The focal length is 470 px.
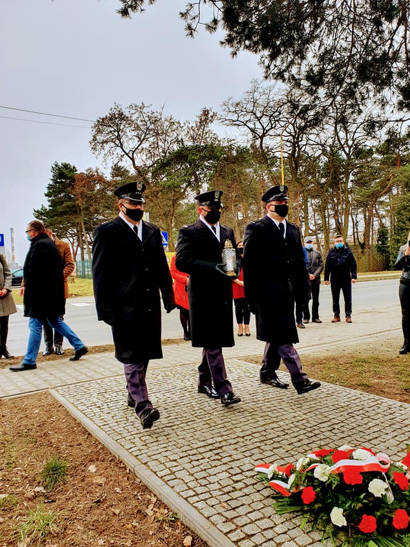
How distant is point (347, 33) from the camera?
20.5ft

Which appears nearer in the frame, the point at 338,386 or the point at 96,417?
the point at 96,417

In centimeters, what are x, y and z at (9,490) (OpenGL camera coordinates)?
(-134, -149, -325)

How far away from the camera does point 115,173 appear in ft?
104

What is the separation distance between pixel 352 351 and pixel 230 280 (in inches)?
142

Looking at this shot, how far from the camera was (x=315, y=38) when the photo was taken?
20.5 ft

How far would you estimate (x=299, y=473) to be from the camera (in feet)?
9.23

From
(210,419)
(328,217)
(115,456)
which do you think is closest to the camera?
(115,456)

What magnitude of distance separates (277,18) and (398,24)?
5.01 feet

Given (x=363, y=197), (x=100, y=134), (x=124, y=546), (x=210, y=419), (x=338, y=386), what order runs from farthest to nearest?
(x=363, y=197) → (x=100, y=134) → (x=338, y=386) → (x=210, y=419) → (x=124, y=546)

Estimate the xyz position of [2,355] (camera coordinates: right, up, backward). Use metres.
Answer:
(-3.38, -1.36, -7.85)

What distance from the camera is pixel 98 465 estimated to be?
3553 mm

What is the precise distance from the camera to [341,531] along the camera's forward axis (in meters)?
2.50

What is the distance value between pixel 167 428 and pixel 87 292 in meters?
22.1

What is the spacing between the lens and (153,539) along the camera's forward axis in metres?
2.64

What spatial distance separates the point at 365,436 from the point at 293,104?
446 cm

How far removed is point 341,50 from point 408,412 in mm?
4654

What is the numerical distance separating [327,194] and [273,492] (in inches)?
1423

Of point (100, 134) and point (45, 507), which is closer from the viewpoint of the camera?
point (45, 507)

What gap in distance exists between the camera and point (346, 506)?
8.30 feet

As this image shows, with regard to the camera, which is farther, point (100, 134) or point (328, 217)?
point (328, 217)

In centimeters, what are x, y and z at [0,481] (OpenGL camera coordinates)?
(-146, -148, -335)

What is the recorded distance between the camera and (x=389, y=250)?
44.1 meters
